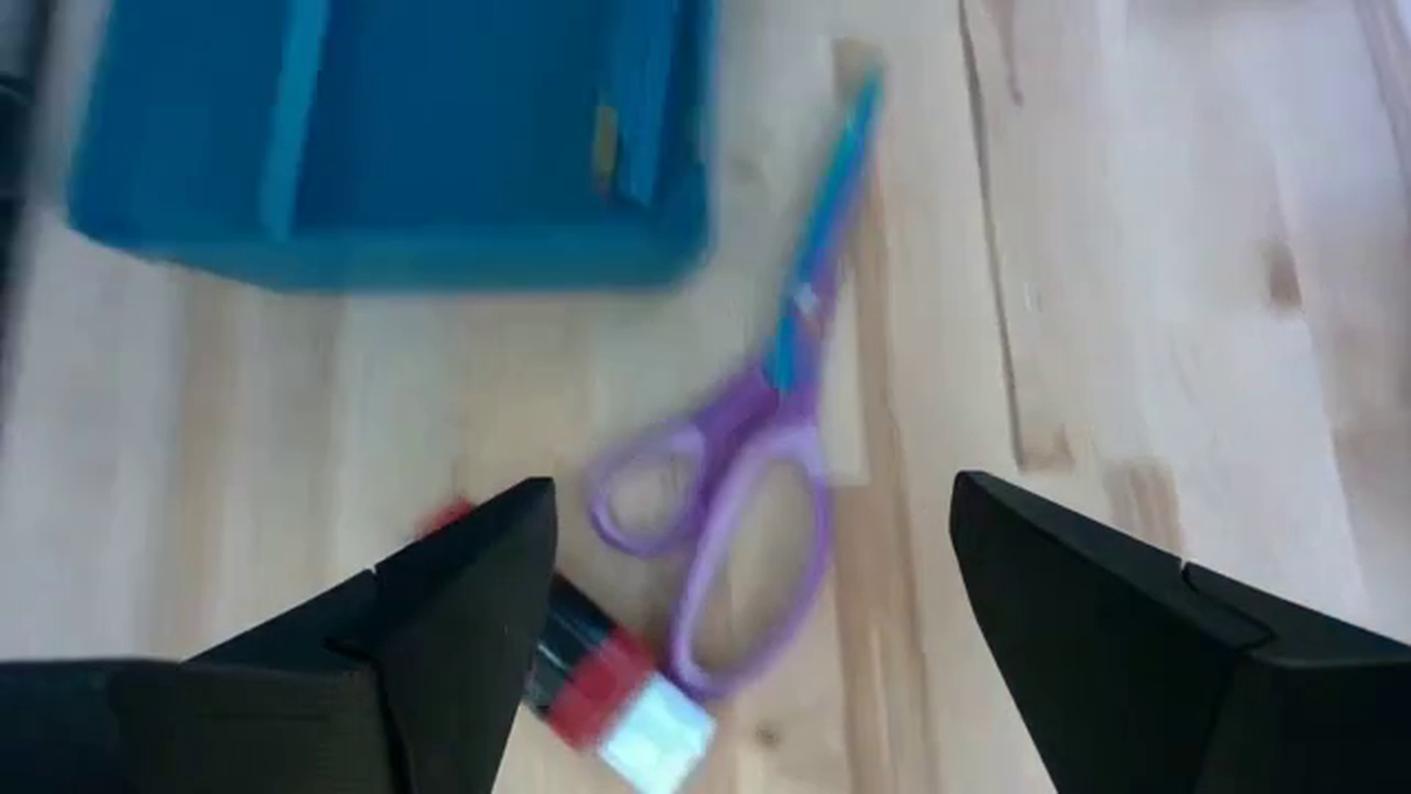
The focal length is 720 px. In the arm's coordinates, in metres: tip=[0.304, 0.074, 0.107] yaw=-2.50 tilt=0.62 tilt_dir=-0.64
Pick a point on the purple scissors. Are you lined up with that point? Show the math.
Purple scissors: pixel (752, 428)
Spot straight below the gripper: (809, 536)
Gap right in the picture ≈ -0.015 m
Gap up in the picture ≈ 0.031 m
Picture right, in the arm's axes = (cos(yaw), sin(yaw)) = (cos(-2.50), sin(-2.50)) = (-0.801, -0.598)
Picture up, in the arm's axes = (-sin(yaw), cos(yaw)) = (0.598, -0.801)
Move = gap right × picture right + gap up × picture up = -0.015 × (-0.801, -0.598) + 0.031 × (0.598, -0.801) = (0.031, -0.016) m
Target = tip + move = (0.304, 0.074) + (0.031, -0.016) = (0.335, 0.058) m
Length of the move = √(0.031² + (-0.016)²) = 0.035 m
Lined up (within 0.02 m)? 0.035 ≥ 0.02, so no
